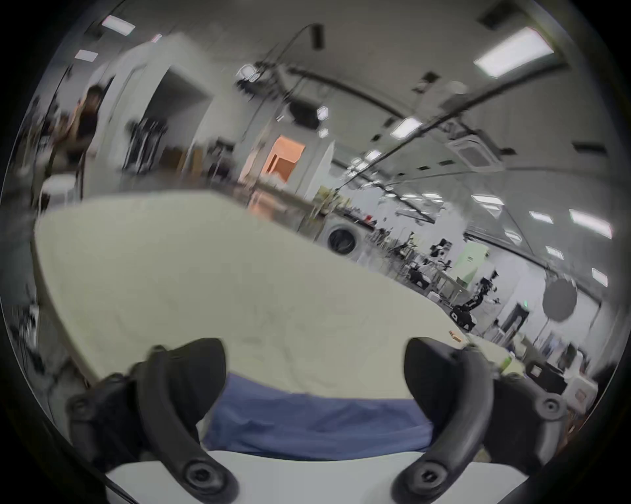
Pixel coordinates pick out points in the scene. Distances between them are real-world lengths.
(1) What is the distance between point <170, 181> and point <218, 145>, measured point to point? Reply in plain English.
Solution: Approximately 269 cm.
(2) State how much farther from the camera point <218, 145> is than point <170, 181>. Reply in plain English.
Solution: Estimated 188 cm.
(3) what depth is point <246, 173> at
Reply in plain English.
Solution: It's 640 cm away.
